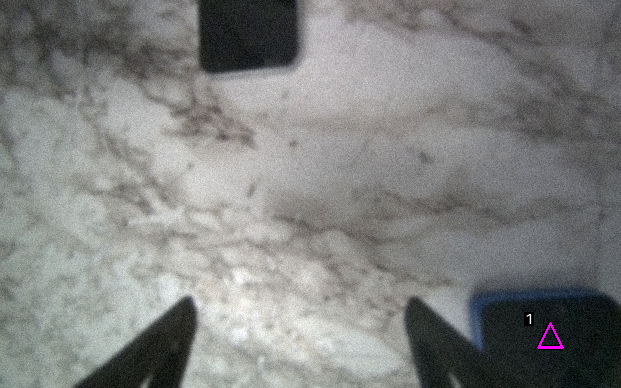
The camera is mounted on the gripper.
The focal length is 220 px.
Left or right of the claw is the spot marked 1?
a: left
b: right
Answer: b
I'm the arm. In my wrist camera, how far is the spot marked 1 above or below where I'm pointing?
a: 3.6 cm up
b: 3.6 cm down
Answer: b
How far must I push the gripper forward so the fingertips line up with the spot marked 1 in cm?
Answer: 1.0 cm
